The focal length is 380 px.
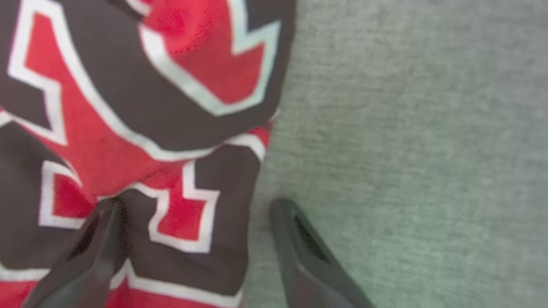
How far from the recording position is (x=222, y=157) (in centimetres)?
8.9

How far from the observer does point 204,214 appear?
88 millimetres

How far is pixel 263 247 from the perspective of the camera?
0.10 meters

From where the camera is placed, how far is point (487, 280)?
96 millimetres

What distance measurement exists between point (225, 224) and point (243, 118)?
25 mm

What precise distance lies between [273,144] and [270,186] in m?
0.01

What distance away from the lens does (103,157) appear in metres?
0.08

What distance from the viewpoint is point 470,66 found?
9.5 cm

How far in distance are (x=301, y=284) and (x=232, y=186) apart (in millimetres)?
26

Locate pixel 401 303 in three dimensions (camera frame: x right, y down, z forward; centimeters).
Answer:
(3.0, 3.6, 9.6)

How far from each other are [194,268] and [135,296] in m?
0.02

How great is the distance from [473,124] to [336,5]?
4.0cm

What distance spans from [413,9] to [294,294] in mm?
68

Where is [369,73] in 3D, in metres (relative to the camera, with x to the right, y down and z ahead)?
(0.021, -0.018, 0.094)

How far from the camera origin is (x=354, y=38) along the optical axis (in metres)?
0.09

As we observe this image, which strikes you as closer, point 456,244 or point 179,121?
point 179,121

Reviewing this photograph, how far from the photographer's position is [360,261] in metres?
0.10

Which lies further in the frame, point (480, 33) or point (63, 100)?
point (480, 33)

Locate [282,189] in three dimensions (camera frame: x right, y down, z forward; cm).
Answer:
(0.2, 0.9, 9.4)

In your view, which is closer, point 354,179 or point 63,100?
point 63,100

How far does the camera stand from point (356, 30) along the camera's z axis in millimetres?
94
